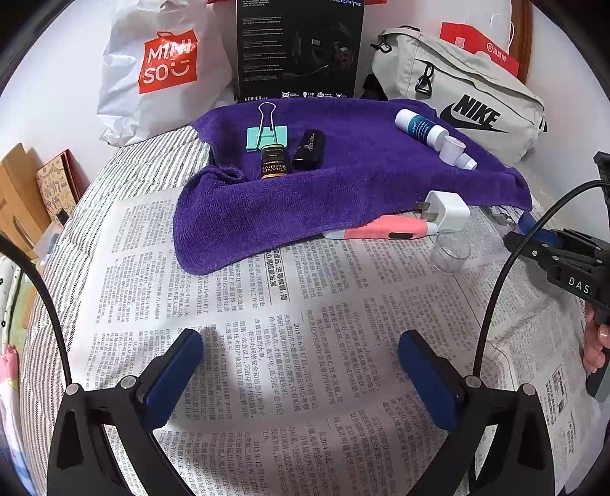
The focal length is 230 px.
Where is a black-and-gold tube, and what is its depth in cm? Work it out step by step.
Pixel: (273, 163)
Opposite edges: (260, 162), (288, 158)
Span in pixels = √((288 − 260)² + (162 − 158)²) = 28 px
Actual span ≈ 2.4 cm
Depth = focal length × actual span / span in pixels = 230 × 2.4 / 28 = 19.7 cm
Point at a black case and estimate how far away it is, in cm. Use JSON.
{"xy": [310, 149], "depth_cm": 19.9}
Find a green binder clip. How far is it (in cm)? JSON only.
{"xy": [266, 136], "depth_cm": 21.2}
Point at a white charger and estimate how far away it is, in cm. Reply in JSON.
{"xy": [446, 212], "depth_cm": 14.4}
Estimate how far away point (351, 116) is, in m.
0.278
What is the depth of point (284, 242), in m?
0.144
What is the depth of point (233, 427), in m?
0.083
